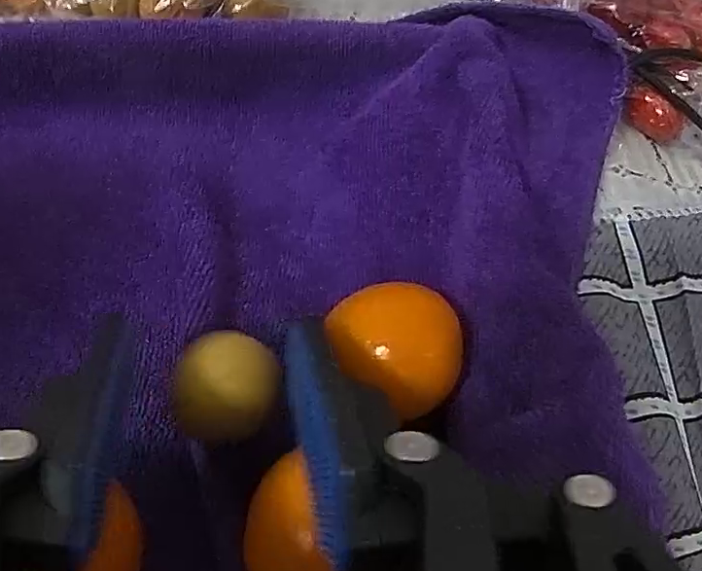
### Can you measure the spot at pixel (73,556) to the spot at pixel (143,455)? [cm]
6.5 centimeters.

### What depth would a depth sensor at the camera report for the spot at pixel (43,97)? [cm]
17.3 centimeters.

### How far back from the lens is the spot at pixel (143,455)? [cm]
13.0 centimeters.

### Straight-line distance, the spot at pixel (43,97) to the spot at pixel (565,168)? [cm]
17.4 centimeters.

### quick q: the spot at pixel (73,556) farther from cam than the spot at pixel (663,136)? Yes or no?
No.

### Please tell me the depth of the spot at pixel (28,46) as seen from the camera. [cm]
16.2 centimeters.

